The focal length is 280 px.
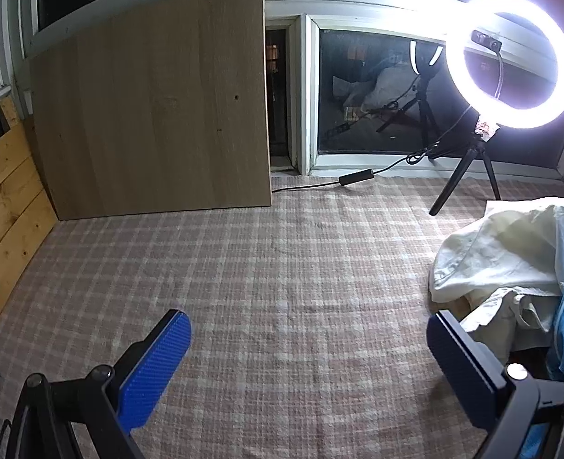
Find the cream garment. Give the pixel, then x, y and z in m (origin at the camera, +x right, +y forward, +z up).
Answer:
(504, 245), at (0.293, 0.293, -0.021)

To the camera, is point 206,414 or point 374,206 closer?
point 206,414

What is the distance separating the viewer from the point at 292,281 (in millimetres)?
396

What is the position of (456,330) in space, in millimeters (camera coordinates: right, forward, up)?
(57, 78, -34)

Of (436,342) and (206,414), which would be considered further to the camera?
(206,414)

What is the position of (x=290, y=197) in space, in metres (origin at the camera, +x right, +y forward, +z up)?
(0.016, 0.541, 0.061)

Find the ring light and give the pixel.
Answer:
(513, 61)

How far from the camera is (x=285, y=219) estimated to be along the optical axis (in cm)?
49.5

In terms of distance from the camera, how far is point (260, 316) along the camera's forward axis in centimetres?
35.6

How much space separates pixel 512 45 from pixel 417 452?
0.70m

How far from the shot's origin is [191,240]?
0.47 m

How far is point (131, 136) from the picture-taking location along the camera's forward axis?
45.4 cm

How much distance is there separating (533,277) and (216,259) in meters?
0.45

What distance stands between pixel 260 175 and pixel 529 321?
0.46 meters

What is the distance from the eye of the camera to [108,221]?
0.53 metres

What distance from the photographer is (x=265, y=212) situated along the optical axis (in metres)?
0.51

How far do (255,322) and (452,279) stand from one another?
0.27 meters

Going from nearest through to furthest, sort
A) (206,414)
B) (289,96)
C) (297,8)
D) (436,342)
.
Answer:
(436,342)
(206,414)
(297,8)
(289,96)

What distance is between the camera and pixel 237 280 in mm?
402
